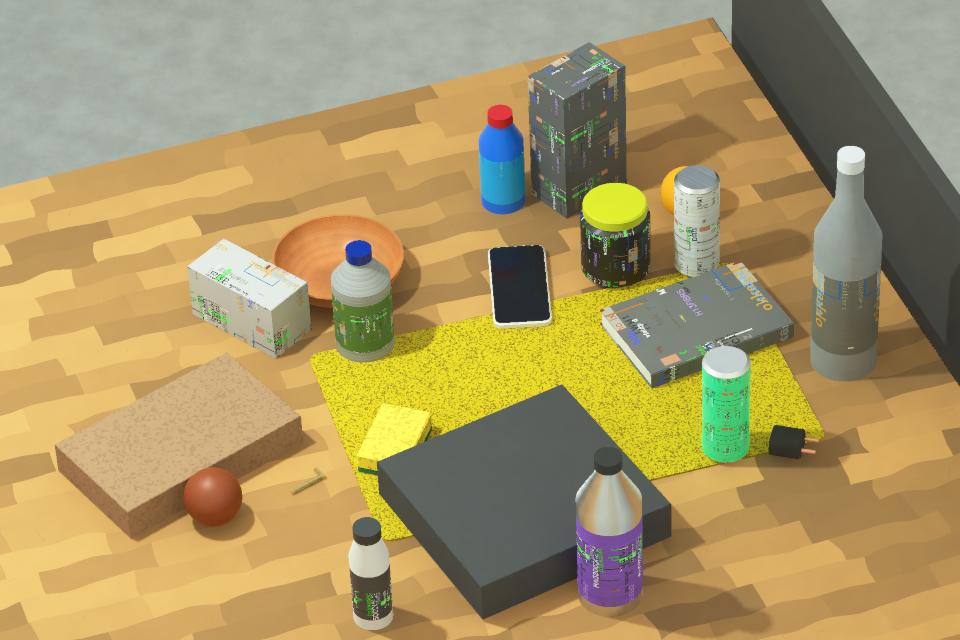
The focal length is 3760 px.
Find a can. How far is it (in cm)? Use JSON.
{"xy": [726, 404], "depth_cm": 411.7}
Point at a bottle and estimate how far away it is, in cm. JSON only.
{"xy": [846, 278], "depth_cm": 417.7}
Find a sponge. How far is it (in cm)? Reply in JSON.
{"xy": [392, 435], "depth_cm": 419.4}
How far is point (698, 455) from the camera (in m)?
4.191
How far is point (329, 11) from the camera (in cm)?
631.5
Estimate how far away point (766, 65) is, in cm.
474.8
